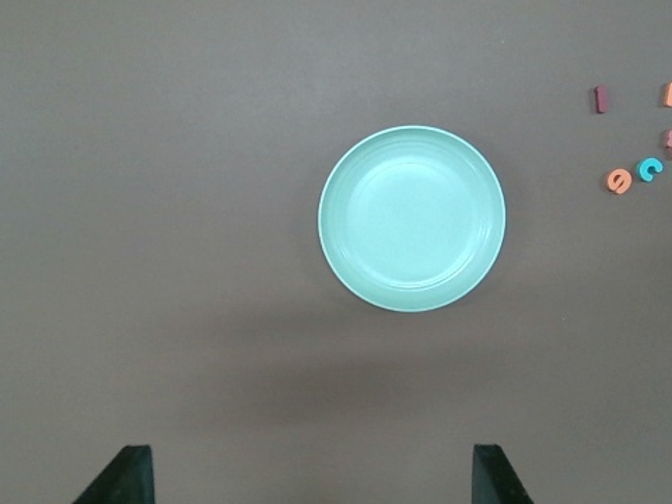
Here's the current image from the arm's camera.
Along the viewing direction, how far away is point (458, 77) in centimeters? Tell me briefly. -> Maybe 57.1 centimeters.
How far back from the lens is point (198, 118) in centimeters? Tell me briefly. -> About 58.4 centimeters.
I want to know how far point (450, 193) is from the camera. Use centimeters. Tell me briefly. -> Close to 58.1 centimeters.
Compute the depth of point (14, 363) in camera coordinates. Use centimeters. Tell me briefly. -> 63.0 centimeters or so.
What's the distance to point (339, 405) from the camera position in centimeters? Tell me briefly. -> Close to 62.9 centimeters.
